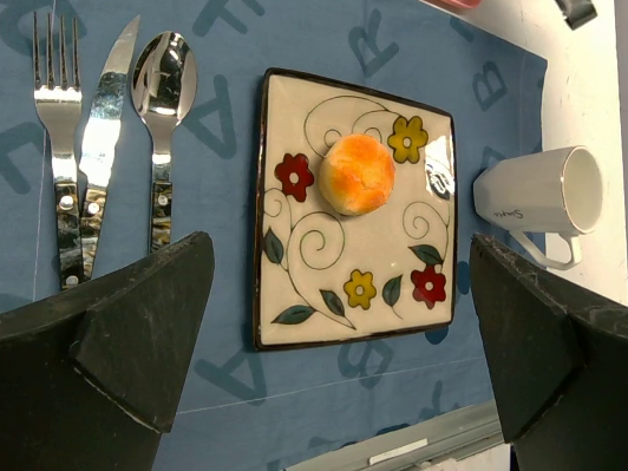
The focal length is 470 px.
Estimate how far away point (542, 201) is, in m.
0.43
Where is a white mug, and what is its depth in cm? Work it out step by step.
Pixel: (544, 193)
Edges: (492, 221), (602, 202)
Size in pixels = sqrt((602 - 492)^2 + (221 - 202)^2) = 112 px
True size ≈ 10.8 cm
Distance = focal length * true size / size in pixels = 470 * 10.8 / 112 = 45.3 cm
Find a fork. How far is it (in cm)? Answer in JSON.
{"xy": [59, 102], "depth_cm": 27.9}
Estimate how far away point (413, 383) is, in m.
0.44
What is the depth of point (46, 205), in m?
0.27
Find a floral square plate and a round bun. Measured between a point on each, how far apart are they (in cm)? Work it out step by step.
Floral square plate: pixel (339, 279), depth ≈ 38.5 cm
Round bun: pixel (358, 170), depth ≈ 35.9 cm
Offset across the image ≈ 9.0 cm
Depth offset = 38.5 - 35.9 = 2.6 cm
Total distance = sqrt(offset across the image^2 + depth offset^2) = sqrt(9.0^2 + 2.6^2) = 9.4 cm
